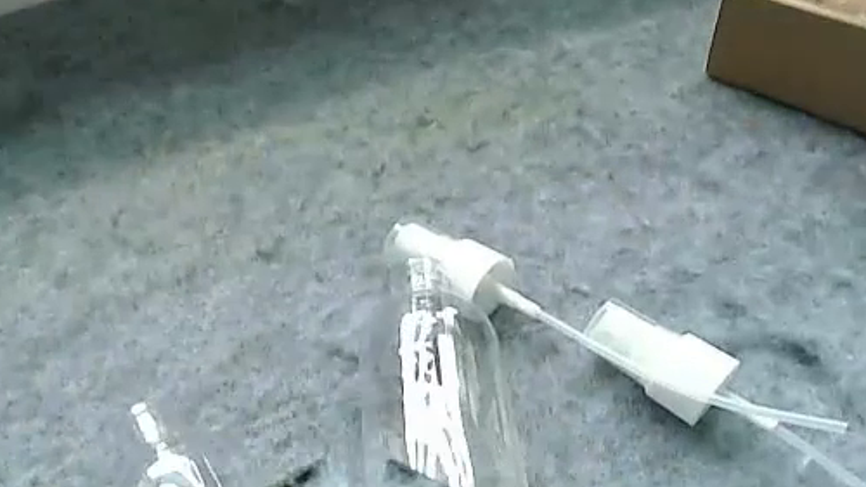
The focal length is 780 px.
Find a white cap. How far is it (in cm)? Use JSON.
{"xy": [681, 363], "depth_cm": 22.5}
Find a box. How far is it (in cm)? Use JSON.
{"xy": [851, 70], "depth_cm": 28.2}
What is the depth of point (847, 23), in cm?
27.2
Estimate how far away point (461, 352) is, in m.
0.22
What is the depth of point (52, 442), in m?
0.25
